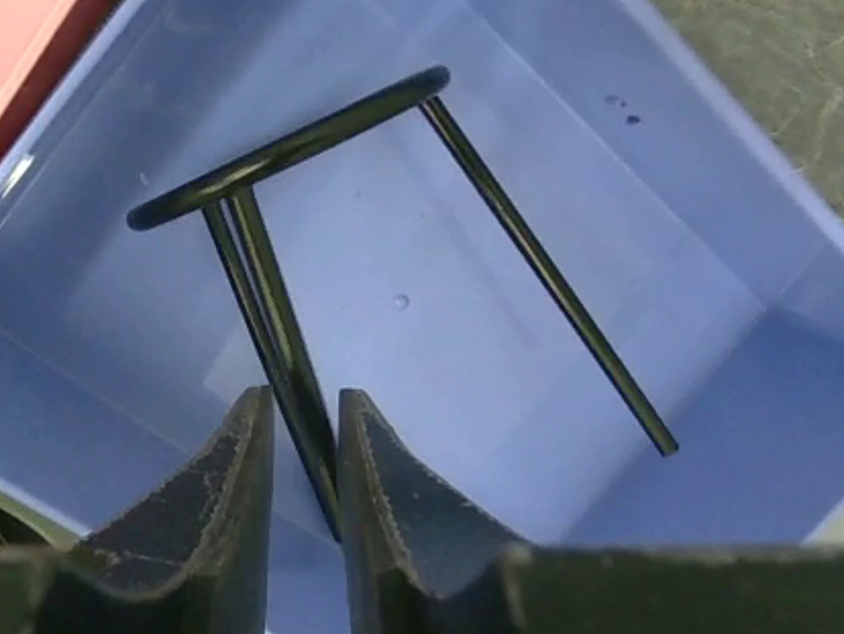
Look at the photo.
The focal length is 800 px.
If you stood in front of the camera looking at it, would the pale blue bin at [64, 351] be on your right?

yes

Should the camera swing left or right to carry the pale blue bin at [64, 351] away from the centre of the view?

right

